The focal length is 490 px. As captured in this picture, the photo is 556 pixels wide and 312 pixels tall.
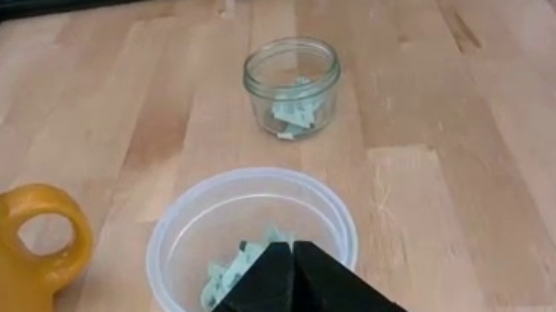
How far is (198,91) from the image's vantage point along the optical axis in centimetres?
44.5

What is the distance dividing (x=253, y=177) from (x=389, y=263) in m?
0.10

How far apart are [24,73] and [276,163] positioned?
32.4 centimetres

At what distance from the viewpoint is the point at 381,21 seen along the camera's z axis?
0.50 metres

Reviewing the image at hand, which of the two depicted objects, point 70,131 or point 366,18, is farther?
point 366,18

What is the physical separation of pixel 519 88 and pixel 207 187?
0.869 ft

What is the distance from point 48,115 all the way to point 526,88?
41.0 centimetres

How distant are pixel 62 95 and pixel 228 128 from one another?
188 millimetres

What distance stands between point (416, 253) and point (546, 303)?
68 millimetres

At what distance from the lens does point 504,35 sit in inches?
17.91

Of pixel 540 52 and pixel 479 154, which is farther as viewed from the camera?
pixel 540 52

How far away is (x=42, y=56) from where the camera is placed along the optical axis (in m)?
0.53

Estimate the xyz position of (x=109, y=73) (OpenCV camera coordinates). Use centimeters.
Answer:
(-17.4, -8.5, 48.9)

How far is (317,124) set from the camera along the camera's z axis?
37.9cm

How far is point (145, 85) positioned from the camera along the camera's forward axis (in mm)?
464

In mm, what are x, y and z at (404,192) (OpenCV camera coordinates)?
(82, 24, 331)

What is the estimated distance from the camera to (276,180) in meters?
0.28

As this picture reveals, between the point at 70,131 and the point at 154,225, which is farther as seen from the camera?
the point at 70,131

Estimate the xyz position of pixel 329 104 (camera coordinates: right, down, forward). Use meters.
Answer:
(0.037, -0.038, 0.376)

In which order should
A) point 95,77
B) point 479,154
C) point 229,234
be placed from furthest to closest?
point 95,77 > point 479,154 > point 229,234

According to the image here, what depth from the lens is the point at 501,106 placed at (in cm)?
38.4

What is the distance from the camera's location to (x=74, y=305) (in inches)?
11.27

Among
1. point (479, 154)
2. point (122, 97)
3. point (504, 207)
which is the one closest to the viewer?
point (504, 207)
